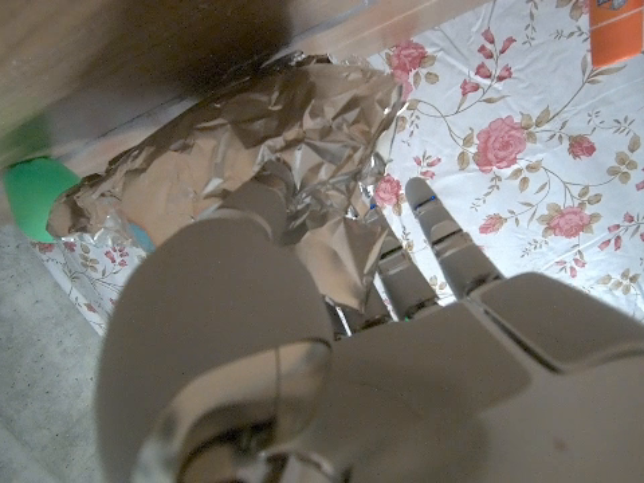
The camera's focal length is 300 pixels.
Question: Tell me how far into the scene the spot at pixel (x=69, y=366) sits, measured from the camera.
Answer: 34.2 inches

Question: Tell me how far into the scene the spot at pixel (x=44, y=142) sits, measured from the camera.
Answer: 10.5 inches

Question: Tell me how far into the scene the spot at pixel (x=89, y=366) sits, measured from the camera.
Answer: 36.2 inches

Question: Tell me how far into the scene the spot at pixel (x=510, y=50) sits, measured from the camera.
Answer: 17.8 inches

Question: Tell me how far into the scene the spot at pixel (x=396, y=165) sits, measured from the camera.
Answer: 21.4 inches

Question: Tell me how far into the scene the spot at pixel (x=8, y=345) sits, measured from the camera.
Answer: 29.9 inches

